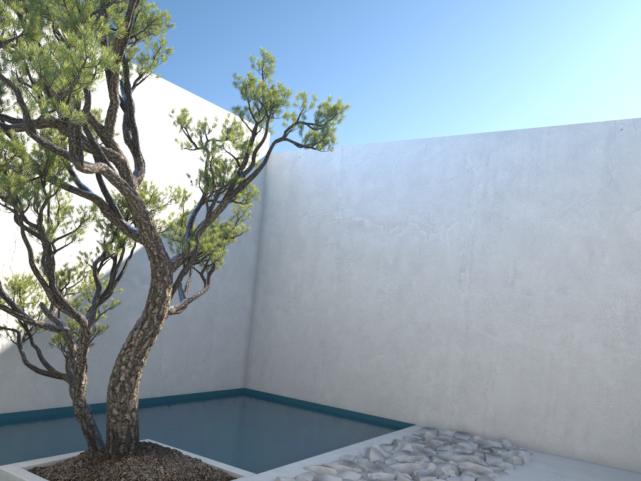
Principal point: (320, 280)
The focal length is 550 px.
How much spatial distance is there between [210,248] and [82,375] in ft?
3.47

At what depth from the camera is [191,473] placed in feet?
9.98

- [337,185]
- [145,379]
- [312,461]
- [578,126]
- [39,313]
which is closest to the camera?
[312,461]

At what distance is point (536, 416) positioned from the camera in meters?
4.63

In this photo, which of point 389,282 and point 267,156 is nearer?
point 267,156

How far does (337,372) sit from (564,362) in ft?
7.20

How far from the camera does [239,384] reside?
20.7 feet

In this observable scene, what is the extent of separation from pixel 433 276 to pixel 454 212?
63 cm

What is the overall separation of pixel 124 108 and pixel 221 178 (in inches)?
29.1

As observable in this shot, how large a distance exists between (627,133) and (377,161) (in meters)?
2.25

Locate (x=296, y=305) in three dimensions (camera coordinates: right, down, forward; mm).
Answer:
(-265, 278, 6090)

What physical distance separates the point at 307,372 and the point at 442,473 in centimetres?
251

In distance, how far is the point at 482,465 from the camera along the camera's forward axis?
13.0 ft

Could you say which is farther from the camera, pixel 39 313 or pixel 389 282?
pixel 389 282

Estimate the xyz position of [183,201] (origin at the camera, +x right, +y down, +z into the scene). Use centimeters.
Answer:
(-95, -55, 383)

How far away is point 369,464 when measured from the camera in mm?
3606

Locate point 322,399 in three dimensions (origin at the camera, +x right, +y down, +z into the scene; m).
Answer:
(0.02, 1.24, 5.79)

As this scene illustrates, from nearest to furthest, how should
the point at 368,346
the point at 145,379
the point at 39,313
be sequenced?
the point at 39,313
the point at 145,379
the point at 368,346

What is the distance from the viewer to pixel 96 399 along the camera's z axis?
4782 millimetres

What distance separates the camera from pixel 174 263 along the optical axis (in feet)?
10.4

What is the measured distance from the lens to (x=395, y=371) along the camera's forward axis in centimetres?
537

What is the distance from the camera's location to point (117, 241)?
382 centimetres

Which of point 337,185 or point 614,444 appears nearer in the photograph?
point 614,444
